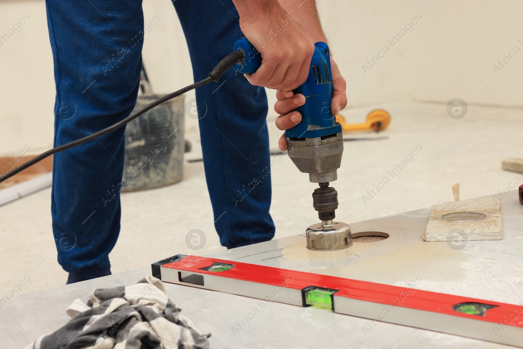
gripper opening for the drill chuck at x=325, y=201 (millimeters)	39
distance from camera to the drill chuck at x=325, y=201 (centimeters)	115.2
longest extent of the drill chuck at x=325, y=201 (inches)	2.3
